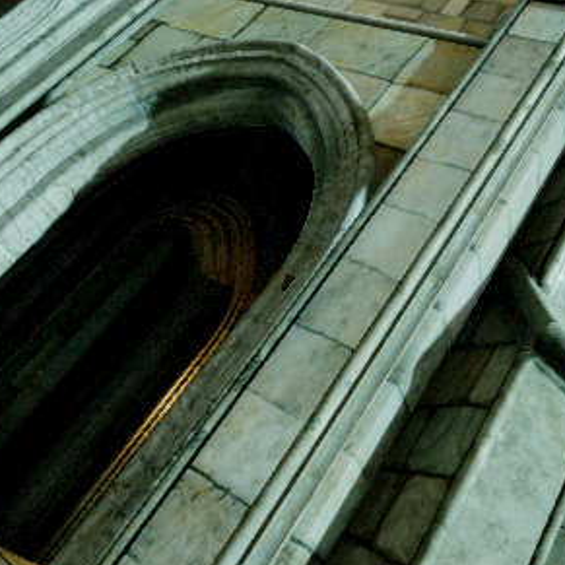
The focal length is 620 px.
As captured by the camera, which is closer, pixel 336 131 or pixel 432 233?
pixel 432 233

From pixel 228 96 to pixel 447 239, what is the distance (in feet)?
9.25

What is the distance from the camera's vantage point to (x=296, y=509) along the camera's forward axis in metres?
3.23

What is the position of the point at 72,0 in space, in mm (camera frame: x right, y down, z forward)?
(-2060, -2855, 6568)

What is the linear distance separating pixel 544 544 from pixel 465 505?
54 centimetres

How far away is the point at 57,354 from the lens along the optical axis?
1126cm

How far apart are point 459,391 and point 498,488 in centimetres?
69

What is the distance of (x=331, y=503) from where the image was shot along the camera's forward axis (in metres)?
3.28

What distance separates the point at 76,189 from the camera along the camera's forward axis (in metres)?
5.82

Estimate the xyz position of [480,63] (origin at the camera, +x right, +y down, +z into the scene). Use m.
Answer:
(1.51, -1.67, 4.49)

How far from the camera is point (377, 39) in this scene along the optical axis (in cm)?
527

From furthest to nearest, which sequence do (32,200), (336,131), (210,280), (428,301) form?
(210,280)
(32,200)
(336,131)
(428,301)

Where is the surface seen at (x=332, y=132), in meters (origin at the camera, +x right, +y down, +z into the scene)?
(0.41, -1.15, 4.70)

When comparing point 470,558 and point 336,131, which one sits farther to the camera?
point 336,131

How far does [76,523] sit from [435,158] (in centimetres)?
725

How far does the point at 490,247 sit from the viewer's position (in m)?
3.94

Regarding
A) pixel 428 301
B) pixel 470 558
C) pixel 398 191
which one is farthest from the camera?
pixel 398 191

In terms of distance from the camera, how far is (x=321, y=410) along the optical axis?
10.8ft

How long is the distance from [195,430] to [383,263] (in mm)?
1435

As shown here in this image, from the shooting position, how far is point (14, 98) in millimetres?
6045

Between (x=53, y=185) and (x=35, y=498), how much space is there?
486 cm

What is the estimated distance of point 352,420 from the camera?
3.40 meters

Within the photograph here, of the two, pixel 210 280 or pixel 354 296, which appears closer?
pixel 354 296
